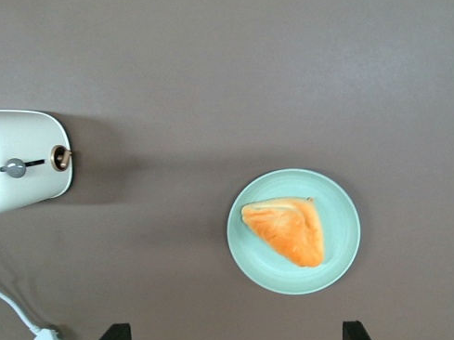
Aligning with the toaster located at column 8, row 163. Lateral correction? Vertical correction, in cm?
left by 30, up by 6
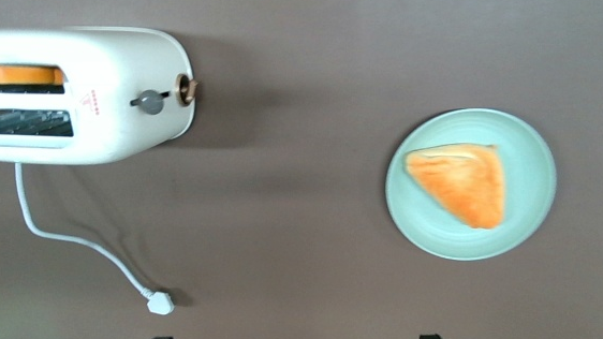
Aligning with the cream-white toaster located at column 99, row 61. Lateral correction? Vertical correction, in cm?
left by 20, up by 14
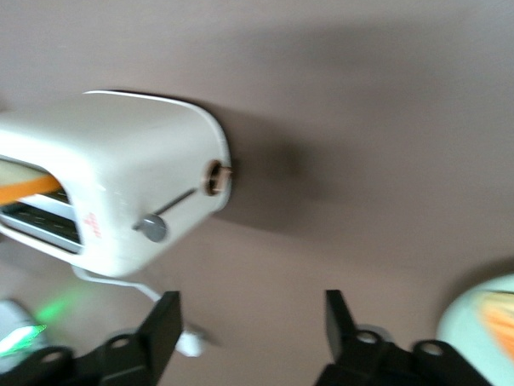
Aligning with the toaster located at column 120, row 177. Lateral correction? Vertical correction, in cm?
left by 11, up by 4
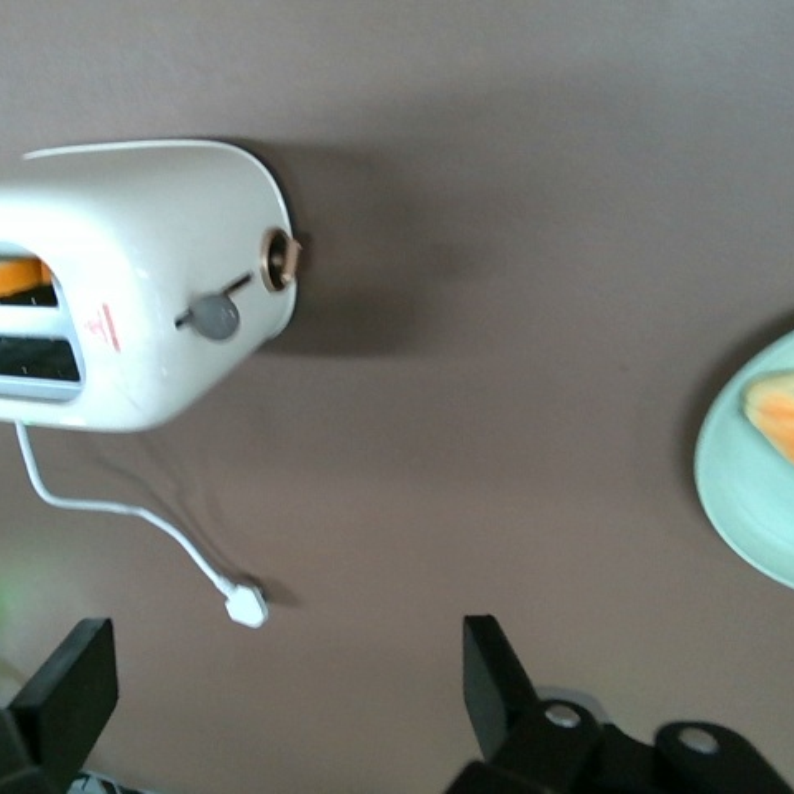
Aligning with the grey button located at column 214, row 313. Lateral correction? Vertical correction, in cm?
left by 5, up by 7
